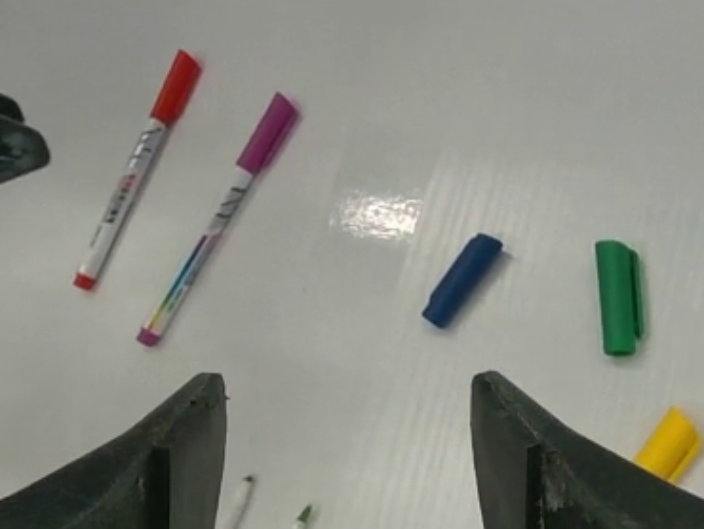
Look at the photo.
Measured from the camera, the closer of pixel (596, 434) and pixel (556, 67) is pixel (596, 434).
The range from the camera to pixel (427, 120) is thirty-four centimetres.
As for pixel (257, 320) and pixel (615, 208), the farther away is pixel (257, 320).
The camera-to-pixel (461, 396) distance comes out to twenty-nine centimetres.
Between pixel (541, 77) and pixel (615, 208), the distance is seven centimetres.
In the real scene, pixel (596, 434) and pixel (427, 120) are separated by sixteen centimetres, point to point.
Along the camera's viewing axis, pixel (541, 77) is thirty-two centimetres out.
